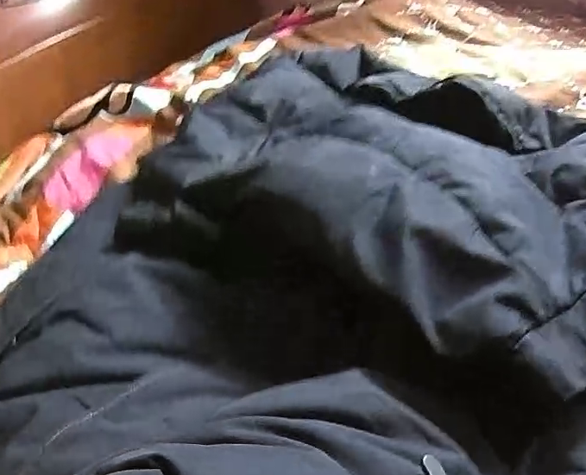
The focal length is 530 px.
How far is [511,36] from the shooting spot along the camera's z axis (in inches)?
35.58

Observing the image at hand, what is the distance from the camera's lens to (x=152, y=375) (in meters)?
0.29

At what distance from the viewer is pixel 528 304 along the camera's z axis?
0.762 feet

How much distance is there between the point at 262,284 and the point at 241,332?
0.03 m

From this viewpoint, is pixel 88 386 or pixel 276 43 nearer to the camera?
pixel 88 386

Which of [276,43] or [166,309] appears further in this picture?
[276,43]

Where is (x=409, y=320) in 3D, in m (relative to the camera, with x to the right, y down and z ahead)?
(0.056, 0.040, 0.252)

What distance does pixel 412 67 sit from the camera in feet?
2.26

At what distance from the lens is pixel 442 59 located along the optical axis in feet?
2.29

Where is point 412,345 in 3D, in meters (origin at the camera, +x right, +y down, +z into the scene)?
(0.060, 0.054, 0.259)

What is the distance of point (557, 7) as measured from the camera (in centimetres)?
114.6

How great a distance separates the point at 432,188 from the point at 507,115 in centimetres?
19.4

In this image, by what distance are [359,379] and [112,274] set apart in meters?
0.20

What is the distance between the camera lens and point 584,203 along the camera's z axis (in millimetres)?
324

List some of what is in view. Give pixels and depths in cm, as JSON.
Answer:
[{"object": "large dark navy padded jacket", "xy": [340, 323], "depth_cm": 29.4}]

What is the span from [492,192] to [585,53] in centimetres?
48.9

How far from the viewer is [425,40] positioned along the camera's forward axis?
2.992 feet

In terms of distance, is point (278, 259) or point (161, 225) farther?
point (161, 225)
